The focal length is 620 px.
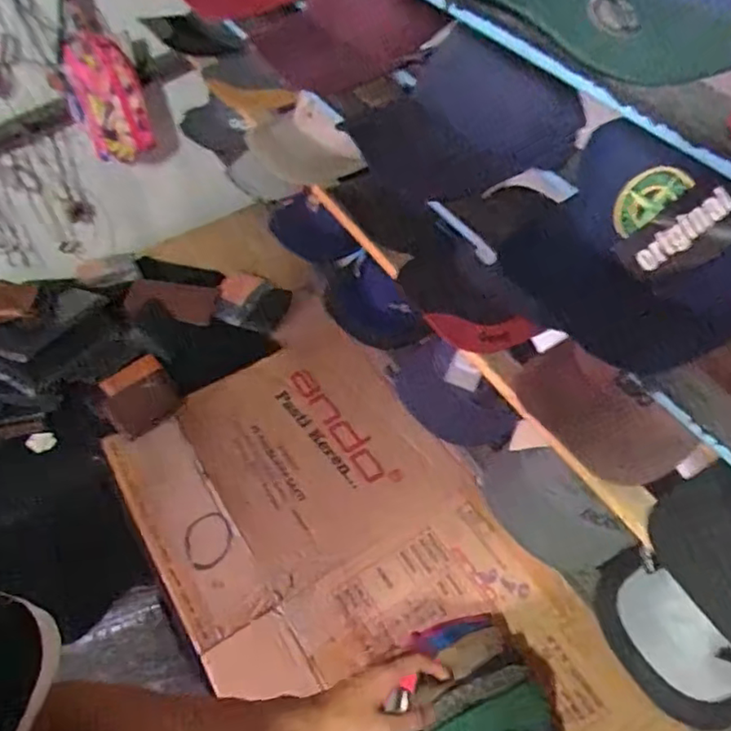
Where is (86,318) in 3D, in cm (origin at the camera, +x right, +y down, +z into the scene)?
(-54.1, -9.1, 119.4)

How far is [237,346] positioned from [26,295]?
40.2 cm

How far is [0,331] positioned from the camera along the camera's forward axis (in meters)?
1.08

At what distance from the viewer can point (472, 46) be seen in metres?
0.55

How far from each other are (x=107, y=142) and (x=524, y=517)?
97.2cm

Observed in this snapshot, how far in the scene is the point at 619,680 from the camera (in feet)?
2.71

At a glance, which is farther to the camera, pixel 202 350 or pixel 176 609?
pixel 202 350

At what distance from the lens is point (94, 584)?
1.50 metres

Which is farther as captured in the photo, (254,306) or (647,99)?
(254,306)

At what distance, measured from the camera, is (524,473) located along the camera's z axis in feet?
2.43

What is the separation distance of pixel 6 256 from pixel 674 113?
125.8 centimetres

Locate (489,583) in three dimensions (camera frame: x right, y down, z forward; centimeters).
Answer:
(18.5, 32.7, 92.3)

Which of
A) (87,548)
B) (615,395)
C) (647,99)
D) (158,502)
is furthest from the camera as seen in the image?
(87,548)

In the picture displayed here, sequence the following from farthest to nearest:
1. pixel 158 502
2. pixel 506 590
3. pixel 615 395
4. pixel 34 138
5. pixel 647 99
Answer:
1. pixel 34 138
2. pixel 158 502
3. pixel 506 590
4. pixel 615 395
5. pixel 647 99

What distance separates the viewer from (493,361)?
0.66 metres

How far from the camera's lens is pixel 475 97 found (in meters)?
0.59

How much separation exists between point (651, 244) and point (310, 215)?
71.9cm

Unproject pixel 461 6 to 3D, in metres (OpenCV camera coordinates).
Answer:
(0.059, -0.220, 0.377)

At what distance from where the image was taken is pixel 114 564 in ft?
4.91

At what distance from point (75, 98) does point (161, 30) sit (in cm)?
19.4

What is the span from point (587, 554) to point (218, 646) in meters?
0.53

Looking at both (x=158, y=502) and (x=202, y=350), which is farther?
(x=202, y=350)

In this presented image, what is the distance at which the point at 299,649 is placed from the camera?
0.88 meters
